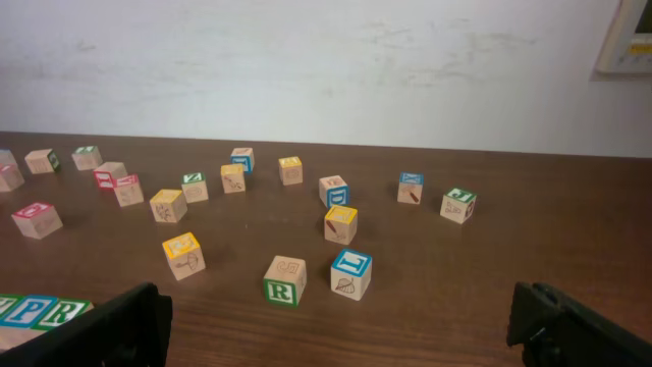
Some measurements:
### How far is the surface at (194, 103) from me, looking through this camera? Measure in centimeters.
65.5 cm

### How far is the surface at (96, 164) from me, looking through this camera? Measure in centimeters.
57.2 cm

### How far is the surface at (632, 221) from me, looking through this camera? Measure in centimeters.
41.9 cm

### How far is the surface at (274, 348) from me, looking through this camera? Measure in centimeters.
26.5 cm

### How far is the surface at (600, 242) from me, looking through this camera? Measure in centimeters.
38.4 cm

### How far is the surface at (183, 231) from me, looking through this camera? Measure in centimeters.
41.1 cm

